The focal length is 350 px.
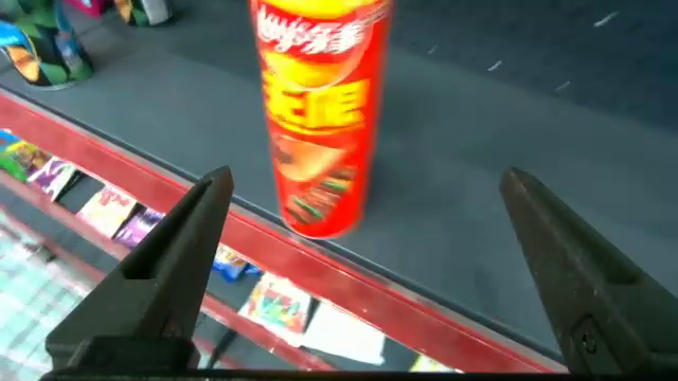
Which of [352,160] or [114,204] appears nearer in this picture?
[352,160]

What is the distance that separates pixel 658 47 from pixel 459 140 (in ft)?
0.671

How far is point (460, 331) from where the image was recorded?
235 mm

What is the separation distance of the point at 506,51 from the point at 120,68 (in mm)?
443

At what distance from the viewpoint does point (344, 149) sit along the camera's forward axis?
0.599 feet

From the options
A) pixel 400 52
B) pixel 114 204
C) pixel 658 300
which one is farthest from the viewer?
pixel 114 204

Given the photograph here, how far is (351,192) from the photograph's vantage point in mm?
218

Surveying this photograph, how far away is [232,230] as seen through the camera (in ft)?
0.950

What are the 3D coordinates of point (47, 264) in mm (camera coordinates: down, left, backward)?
(240, 968, -1155)

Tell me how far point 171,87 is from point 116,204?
1.640 ft

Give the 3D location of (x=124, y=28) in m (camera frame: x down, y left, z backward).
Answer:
(-0.215, 0.282, -0.456)

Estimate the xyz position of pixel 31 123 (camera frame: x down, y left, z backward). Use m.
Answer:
(-0.070, 0.317, -0.358)

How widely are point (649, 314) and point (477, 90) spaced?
0.377 metres

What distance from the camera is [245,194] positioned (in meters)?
0.291

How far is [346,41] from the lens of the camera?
0.439ft

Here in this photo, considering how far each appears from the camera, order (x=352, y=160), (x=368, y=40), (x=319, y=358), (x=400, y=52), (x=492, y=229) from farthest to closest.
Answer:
(x=319, y=358), (x=400, y=52), (x=492, y=229), (x=352, y=160), (x=368, y=40)

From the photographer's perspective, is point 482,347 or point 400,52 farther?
point 400,52

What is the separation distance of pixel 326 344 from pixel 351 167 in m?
0.500

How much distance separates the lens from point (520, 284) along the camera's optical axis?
256 millimetres

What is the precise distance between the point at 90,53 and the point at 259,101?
0.730ft

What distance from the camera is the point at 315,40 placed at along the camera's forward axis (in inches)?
5.21

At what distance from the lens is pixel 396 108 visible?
15.03 inches
